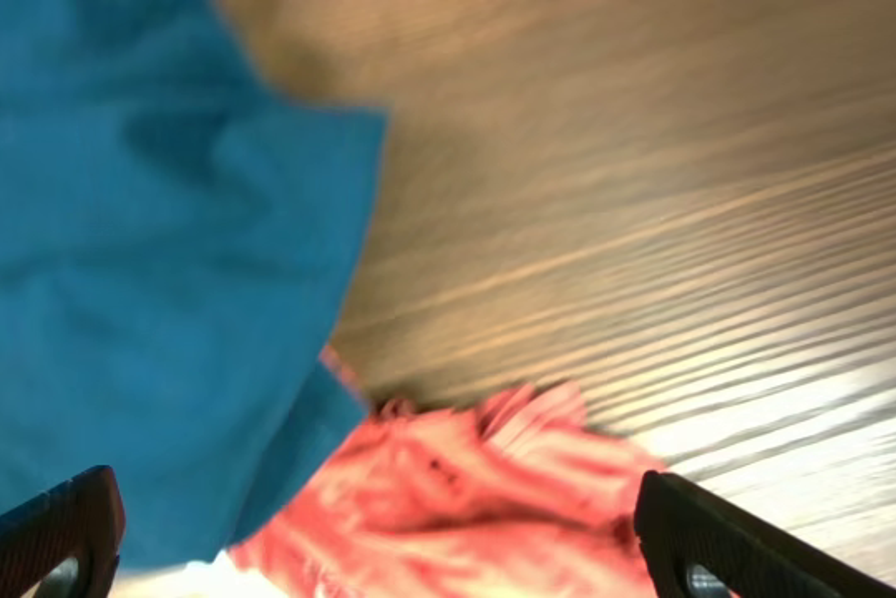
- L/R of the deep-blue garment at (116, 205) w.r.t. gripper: Left.
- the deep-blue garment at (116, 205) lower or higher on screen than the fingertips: Higher.
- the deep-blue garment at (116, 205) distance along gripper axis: 20.0 centimeters.
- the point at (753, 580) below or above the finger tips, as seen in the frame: Below.
